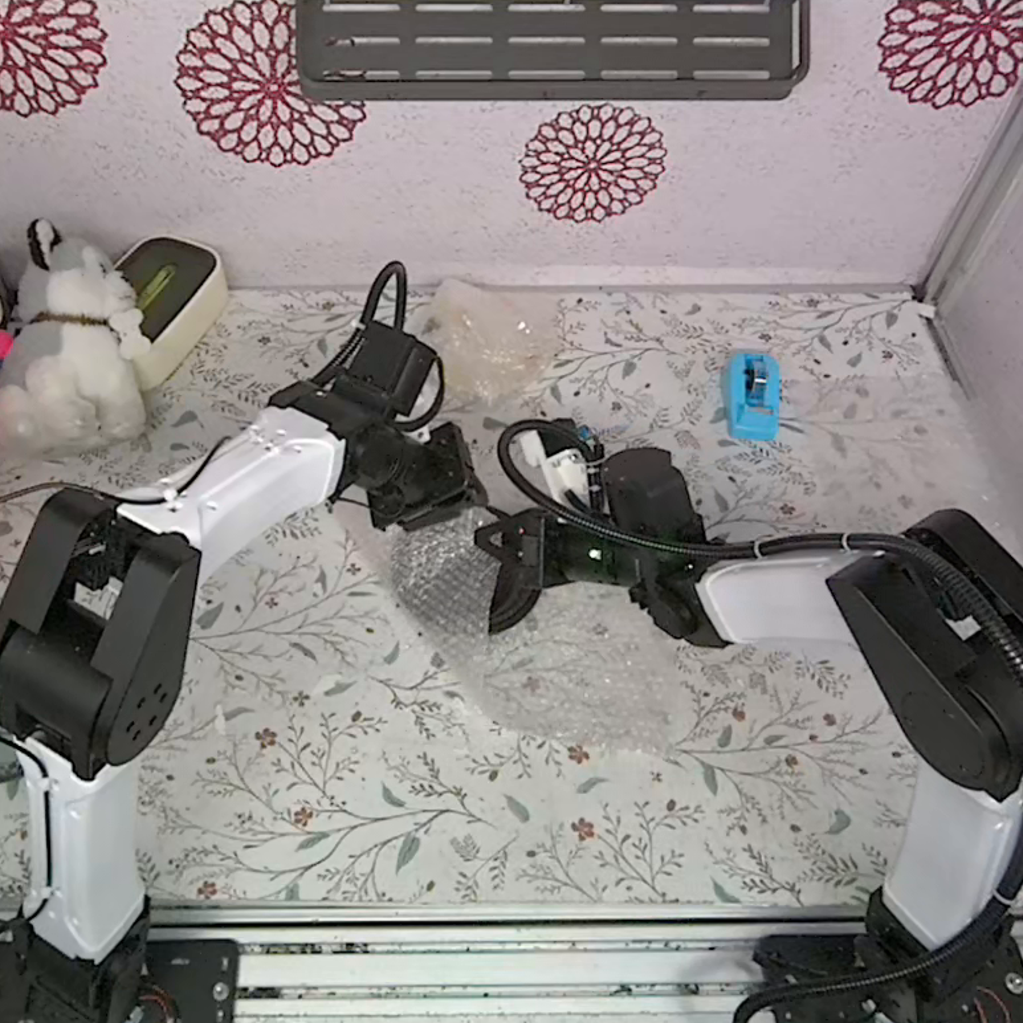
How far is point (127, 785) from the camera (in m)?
0.60
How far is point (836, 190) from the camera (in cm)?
117.6
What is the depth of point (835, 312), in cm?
122.8
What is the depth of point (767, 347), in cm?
119.0
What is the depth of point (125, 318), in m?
1.05
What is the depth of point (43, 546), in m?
0.53
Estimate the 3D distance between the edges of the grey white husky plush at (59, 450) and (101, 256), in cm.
20.8
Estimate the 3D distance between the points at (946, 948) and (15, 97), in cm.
111.4
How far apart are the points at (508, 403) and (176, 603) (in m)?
0.66
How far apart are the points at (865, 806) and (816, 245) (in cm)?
67.9
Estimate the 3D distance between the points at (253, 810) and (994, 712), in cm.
59.2
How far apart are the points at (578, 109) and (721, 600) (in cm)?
60.2
